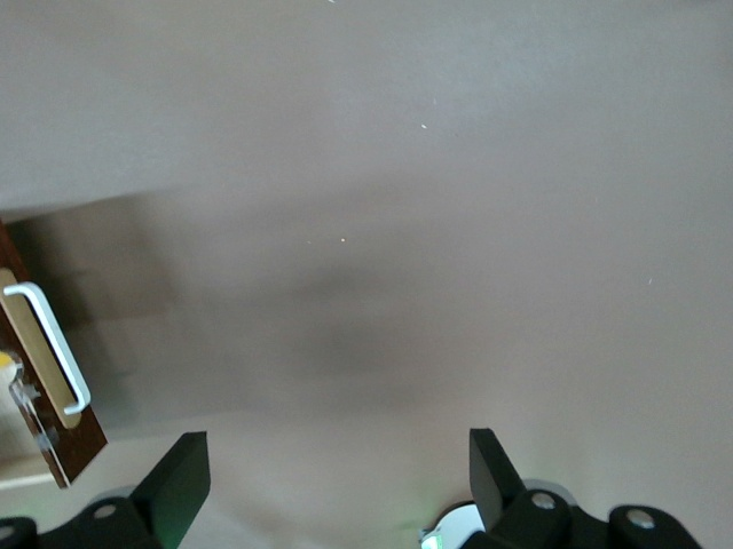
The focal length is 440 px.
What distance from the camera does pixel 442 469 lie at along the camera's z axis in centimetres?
68.4

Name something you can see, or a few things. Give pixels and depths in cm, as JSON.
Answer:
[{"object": "drawer handle", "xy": [62, 347], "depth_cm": 51.5}]

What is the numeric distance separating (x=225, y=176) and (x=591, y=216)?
460mm

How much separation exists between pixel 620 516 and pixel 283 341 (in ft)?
1.884

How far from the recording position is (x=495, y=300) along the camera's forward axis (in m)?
0.582

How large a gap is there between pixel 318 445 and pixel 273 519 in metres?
0.191

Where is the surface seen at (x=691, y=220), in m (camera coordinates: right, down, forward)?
(0.382, -0.067, 0.521)

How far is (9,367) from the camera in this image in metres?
0.512

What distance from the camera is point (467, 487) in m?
0.690

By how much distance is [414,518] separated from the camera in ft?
2.377

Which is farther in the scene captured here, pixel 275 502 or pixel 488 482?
pixel 275 502

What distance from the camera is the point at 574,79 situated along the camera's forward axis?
0.487 m

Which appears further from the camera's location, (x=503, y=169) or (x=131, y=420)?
(x=131, y=420)

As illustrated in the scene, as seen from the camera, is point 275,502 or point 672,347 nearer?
point 672,347

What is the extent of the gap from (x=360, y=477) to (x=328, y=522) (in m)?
0.118

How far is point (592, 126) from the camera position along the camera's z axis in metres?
0.500

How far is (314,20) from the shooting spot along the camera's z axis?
19.63 inches

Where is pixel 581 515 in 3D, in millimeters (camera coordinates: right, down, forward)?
(51, 57, 105)
